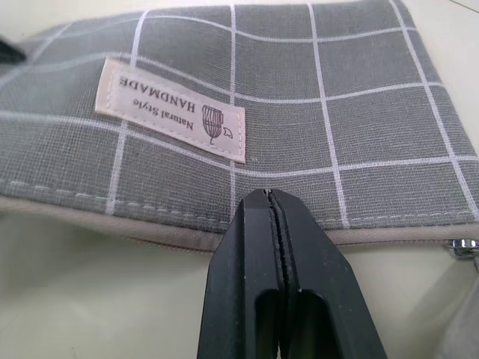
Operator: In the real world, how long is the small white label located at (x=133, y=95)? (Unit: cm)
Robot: 5.2 cm
